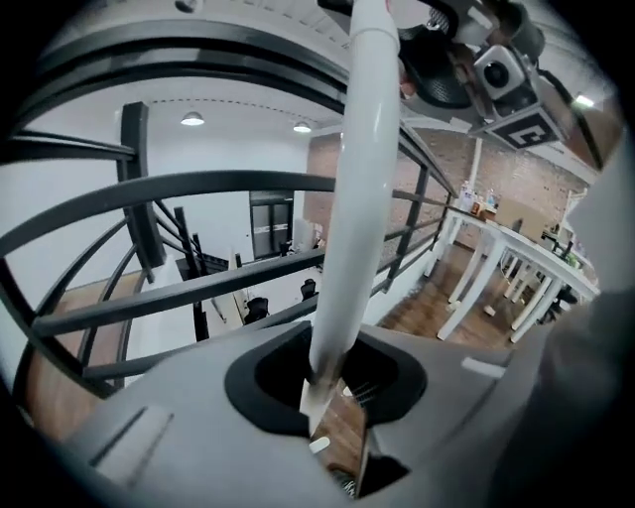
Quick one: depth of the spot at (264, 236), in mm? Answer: 6159 millimeters
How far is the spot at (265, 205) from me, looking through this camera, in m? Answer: 5.594 meters
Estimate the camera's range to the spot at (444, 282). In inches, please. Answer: 51.9 inches
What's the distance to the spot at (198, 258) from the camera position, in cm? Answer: 350.1 centimeters
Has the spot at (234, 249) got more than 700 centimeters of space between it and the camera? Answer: nope
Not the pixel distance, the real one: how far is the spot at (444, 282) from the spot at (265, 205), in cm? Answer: 587.8 centimeters
